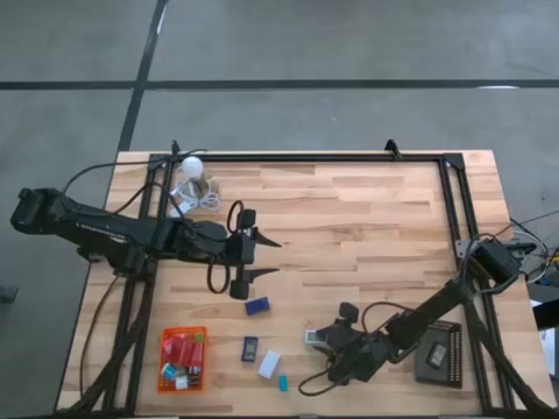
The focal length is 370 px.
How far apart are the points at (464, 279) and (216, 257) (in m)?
0.470
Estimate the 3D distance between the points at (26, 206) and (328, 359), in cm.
70.4
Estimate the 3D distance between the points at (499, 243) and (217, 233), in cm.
51.0
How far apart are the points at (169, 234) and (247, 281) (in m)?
0.181
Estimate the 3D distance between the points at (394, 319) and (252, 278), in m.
0.312
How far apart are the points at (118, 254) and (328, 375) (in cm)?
56.5
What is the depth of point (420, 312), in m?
0.739
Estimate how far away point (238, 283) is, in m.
0.747
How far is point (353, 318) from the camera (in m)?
0.915
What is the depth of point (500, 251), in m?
0.661
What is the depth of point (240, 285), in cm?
74.4
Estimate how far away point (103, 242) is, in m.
0.838
